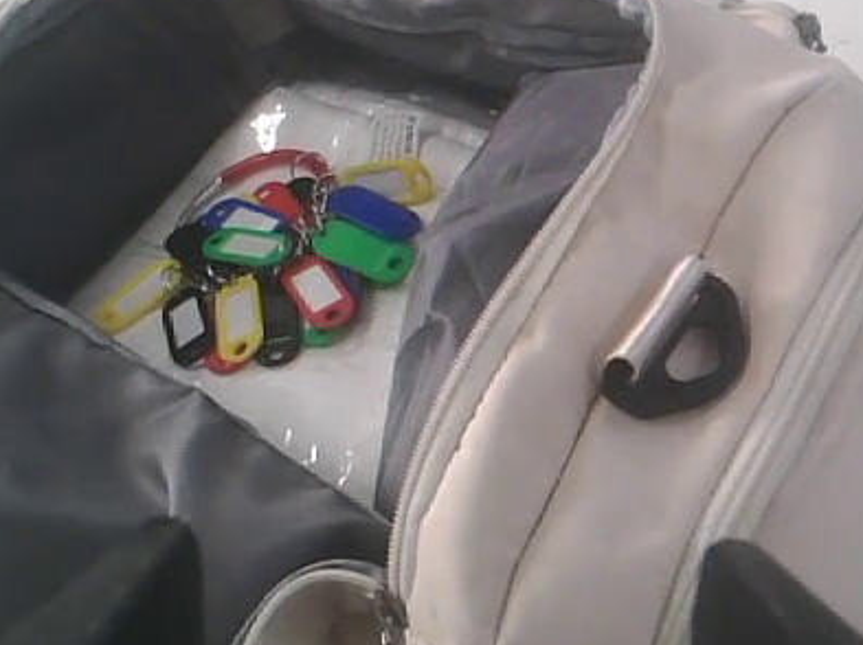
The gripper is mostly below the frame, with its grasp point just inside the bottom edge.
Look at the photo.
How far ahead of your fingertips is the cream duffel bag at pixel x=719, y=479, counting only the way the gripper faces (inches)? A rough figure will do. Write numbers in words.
six inches

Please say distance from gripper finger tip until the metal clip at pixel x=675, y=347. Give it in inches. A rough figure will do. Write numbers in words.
seven inches

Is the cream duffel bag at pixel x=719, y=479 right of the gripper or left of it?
right

